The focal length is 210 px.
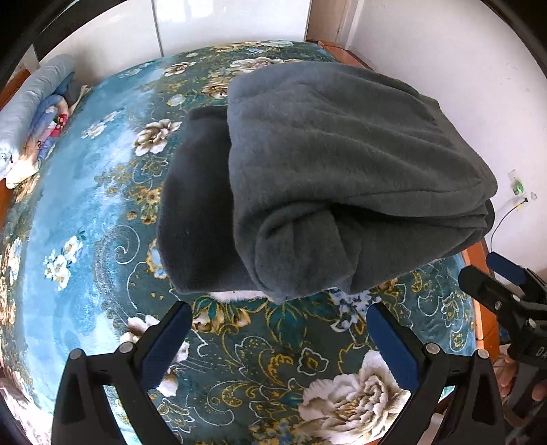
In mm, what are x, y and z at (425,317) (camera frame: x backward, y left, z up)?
(-355, -326, -170)

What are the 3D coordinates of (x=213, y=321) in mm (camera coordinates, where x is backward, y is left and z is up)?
(-334, 109, -141)

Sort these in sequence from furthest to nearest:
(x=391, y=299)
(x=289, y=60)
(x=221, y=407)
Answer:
(x=289, y=60)
(x=391, y=299)
(x=221, y=407)

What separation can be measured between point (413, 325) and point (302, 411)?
0.925ft

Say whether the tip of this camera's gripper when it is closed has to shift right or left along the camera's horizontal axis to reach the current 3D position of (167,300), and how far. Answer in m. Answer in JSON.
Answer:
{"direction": "left", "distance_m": 0.201}

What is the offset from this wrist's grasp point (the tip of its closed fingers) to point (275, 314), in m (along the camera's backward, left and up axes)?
(-0.215, 0.002, -0.094)

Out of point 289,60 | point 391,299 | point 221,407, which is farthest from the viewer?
point 289,60

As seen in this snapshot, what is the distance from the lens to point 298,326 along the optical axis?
0.340m

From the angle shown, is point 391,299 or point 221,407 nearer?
point 221,407

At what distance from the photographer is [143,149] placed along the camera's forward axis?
460 mm

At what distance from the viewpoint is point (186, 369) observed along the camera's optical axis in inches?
11.60

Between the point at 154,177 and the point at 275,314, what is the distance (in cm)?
41.0

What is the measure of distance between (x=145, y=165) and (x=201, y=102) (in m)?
0.283

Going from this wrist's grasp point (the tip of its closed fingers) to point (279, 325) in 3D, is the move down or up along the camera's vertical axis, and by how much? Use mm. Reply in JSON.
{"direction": "down", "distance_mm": 112}

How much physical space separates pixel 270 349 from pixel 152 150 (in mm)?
555

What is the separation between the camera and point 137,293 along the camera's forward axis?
0.339m

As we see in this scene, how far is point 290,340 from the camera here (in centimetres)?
33.1

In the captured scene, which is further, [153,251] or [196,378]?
[153,251]

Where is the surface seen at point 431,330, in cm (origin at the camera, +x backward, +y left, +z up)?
(-34.3, -34.5, -20.4)

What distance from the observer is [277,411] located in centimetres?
28.2

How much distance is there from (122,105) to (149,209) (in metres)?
0.608

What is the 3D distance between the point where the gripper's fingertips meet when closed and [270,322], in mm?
235

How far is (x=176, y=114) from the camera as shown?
20.21 inches

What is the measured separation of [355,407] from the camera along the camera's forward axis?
28.8cm

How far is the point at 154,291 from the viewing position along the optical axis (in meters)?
0.344

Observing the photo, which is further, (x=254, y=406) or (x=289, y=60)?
(x=289, y=60)

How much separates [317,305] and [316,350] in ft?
0.270
